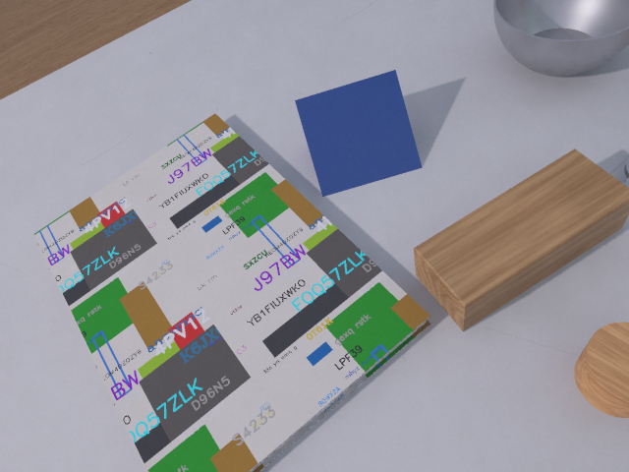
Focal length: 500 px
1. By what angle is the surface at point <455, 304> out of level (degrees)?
89
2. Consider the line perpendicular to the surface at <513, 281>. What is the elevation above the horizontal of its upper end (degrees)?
1
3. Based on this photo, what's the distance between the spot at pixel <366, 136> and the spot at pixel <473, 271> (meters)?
0.120
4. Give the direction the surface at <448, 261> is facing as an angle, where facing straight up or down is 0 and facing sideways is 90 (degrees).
0
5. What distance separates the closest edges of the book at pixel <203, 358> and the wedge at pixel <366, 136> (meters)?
0.012
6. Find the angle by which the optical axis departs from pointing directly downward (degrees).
36
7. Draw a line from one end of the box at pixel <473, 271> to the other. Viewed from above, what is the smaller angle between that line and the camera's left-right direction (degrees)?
29
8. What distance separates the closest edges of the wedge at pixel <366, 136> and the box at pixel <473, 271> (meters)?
0.061
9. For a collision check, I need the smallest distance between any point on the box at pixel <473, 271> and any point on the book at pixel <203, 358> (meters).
0.010
